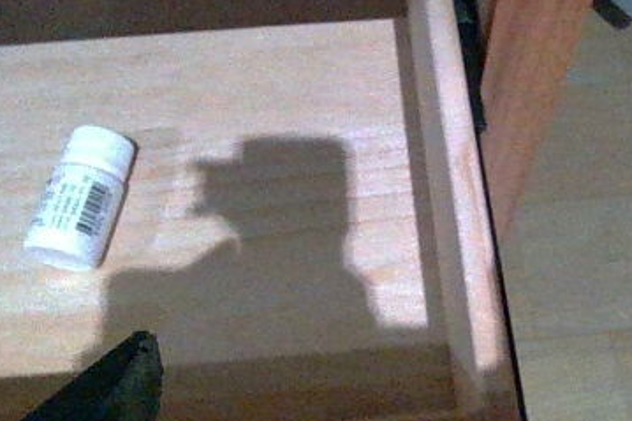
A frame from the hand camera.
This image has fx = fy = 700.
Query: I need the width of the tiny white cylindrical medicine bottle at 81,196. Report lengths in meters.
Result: 0.030 meters
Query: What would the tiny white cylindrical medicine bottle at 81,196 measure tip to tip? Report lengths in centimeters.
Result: 6.1 centimeters
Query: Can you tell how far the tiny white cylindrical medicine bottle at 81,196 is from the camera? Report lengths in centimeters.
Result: 28.3 centimeters
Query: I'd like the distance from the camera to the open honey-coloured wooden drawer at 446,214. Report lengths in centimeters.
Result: 25.0 centimeters
